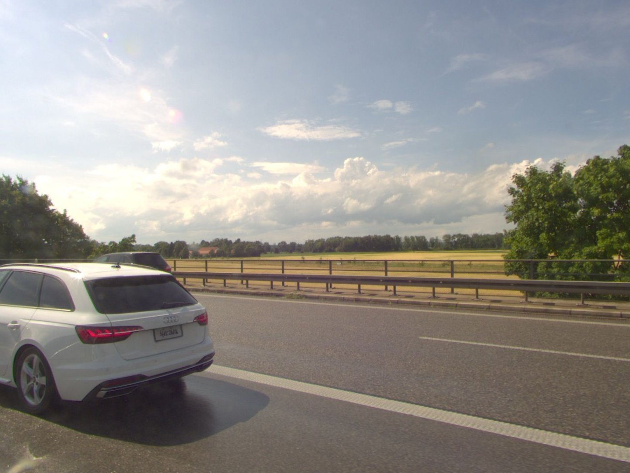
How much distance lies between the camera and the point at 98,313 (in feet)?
12.5

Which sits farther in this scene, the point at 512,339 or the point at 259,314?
the point at 259,314

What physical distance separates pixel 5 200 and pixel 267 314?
127 feet

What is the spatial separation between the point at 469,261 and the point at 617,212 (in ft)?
28.9

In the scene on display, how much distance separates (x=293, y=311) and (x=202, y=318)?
7.09m

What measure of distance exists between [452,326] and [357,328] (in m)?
2.05

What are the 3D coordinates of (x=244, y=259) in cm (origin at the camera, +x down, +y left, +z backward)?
(102, 321, -1947)

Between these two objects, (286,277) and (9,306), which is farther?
(286,277)

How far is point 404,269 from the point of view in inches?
604

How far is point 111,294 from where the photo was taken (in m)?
4.00

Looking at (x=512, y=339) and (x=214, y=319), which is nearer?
(x=214, y=319)

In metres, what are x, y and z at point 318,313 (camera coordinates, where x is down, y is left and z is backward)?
(1.96, -0.06, -11.33)

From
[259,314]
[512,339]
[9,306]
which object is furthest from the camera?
[259,314]

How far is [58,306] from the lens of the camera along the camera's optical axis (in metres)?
4.08

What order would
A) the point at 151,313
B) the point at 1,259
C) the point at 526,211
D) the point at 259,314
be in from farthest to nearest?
1. the point at 1,259
2. the point at 526,211
3. the point at 259,314
4. the point at 151,313

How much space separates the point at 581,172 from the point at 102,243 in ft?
132

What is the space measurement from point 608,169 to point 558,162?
1963 millimetres

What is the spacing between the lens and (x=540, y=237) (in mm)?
18762

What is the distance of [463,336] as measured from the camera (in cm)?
810

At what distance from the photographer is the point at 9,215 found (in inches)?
1493

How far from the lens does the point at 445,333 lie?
8.24m

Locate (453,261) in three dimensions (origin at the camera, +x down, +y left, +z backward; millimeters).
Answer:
(797, -4585, -14471)

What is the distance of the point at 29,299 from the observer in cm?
472
